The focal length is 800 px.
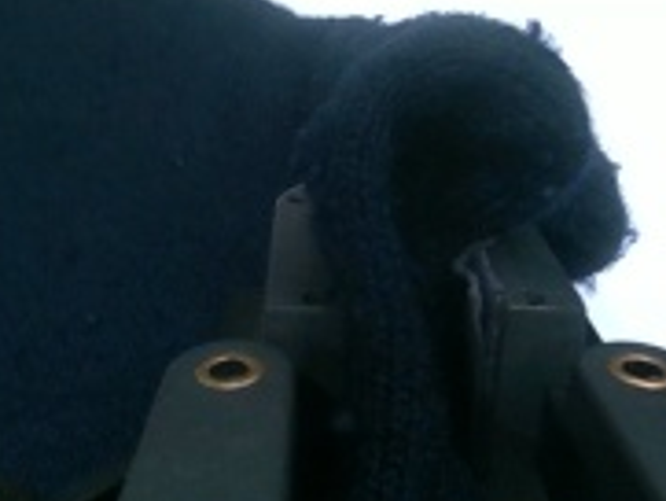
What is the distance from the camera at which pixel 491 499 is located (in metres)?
0.079

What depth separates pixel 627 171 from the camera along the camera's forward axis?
206 mm

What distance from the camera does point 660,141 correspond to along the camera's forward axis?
0.700 feet

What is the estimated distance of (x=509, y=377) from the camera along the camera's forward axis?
7.7 centimetres

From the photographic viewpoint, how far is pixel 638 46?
0.777ft

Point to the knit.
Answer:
[450,152]
